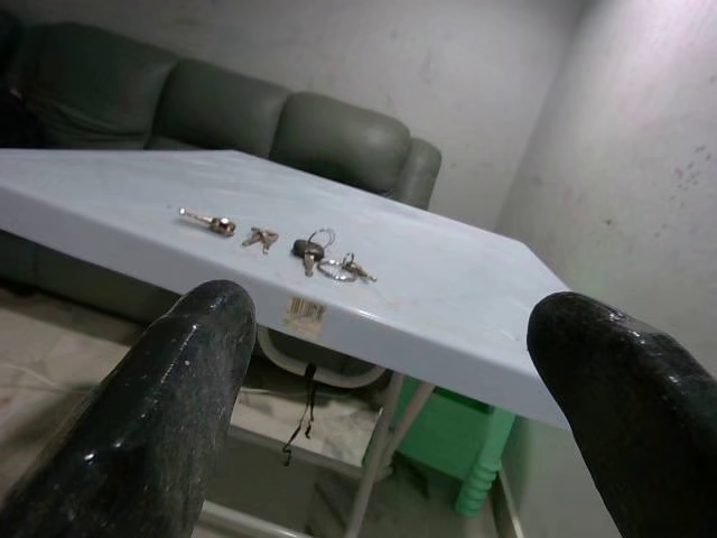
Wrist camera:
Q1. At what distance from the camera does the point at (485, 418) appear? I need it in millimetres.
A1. 1124 millimetres

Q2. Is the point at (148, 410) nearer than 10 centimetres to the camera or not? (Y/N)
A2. Y

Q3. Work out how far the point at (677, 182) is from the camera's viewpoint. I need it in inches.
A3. 38.3 inches

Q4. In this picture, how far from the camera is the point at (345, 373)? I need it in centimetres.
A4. 92.3 centimetres

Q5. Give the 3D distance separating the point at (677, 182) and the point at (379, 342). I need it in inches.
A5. 35.8 inches

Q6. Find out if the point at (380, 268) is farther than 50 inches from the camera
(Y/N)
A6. N

